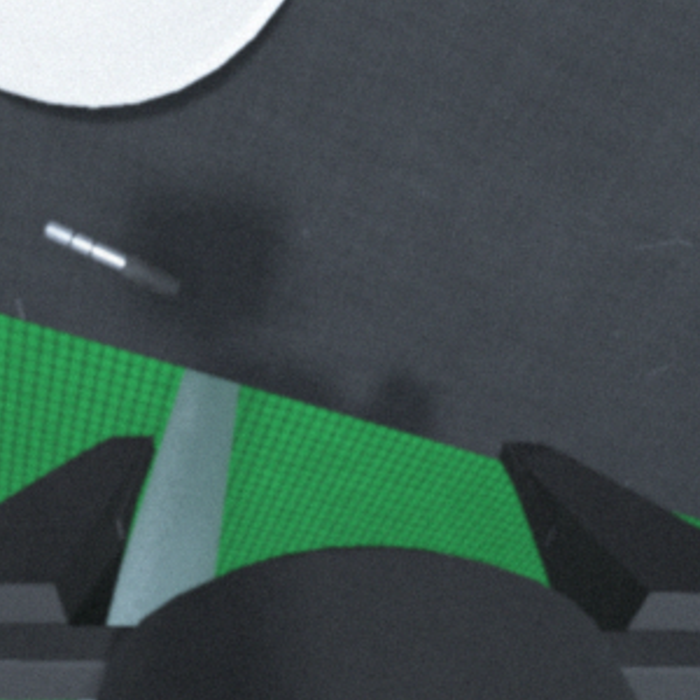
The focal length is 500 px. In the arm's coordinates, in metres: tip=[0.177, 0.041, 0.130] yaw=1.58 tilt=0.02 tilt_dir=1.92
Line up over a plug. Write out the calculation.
Plug: at (122, 260)
Going straight down, the gripper lands at: (307, 286)
Offset right in the picture ≈ -0.071 m
Offset up in the picture ≈ 0.012 m
Picture right, in the arm's axes = (cos(yaw), sin(yaw)) = (cos(1.58), sin(1.58)) = (-0.009, 1.000)
Picture up, in the arm's axes = (-sin(yaw), cos(yaw)) = (-1.000, -0.009)
Move = offset right × picture right + offset up × picture up = -0.071 × (-0.009, 1.000) + 0.012 × (-1.000, -0.009) = (-0.011, -0.071) m
New position = tip + move = (0.177, 0.041) + (-0.011, -0.071) = (0.166, -0.030) m
Length of the move = √((-0.011)² + (-0.071)²) = 0.072 m
Already lined up (within 0.02 m)? 0.072 ≥ 0.02, so no
